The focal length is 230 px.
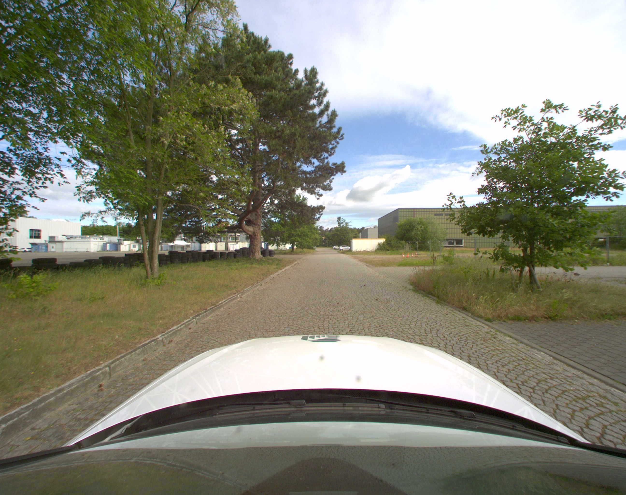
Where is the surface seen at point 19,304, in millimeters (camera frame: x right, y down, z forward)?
(-6091, 1179, 4783)

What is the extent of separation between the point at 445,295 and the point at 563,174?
4.00 metres

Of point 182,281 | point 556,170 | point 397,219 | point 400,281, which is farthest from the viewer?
point 397,219

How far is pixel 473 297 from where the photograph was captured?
19.7 ft

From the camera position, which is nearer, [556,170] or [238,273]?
[556,170]

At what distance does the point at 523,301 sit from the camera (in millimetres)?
5478

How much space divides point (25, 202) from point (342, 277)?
1061cm

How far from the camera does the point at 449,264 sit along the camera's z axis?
37.0 feet

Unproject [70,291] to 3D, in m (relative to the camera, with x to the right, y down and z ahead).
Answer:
(-6.52, 1.17, 6.17)

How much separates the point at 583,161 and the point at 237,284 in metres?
10.8

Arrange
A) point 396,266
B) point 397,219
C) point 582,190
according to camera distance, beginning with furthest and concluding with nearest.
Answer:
point 397,219, point 396,266, point 582,190

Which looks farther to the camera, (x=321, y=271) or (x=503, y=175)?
(x=321, y=271)

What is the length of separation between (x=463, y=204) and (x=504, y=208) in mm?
995

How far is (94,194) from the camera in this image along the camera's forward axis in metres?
7.53

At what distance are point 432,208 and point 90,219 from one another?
202 feet

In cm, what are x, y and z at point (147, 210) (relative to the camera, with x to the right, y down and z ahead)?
(-586, -120, 807)

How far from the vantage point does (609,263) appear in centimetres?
1602

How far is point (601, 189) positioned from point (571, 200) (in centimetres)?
59

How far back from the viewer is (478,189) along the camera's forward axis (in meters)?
7.37

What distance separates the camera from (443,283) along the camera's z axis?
302 inches

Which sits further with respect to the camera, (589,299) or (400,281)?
(400,281)

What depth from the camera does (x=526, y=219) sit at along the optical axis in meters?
6.09

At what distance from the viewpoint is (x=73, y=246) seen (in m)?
78.9
